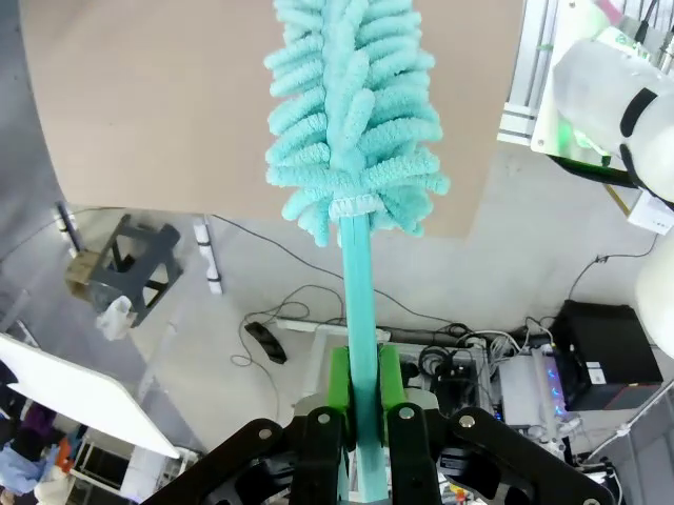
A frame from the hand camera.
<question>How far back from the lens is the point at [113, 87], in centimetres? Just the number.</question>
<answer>36.8</answer>
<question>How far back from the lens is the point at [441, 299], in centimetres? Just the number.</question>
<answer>170.8</answer>
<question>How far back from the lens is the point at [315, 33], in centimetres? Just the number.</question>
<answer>11.6</answer>
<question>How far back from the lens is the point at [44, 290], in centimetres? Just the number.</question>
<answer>219.3</answer>
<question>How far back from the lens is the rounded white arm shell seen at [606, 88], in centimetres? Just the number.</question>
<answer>31.9</answer>
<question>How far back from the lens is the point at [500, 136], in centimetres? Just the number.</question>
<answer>49.9</answer>
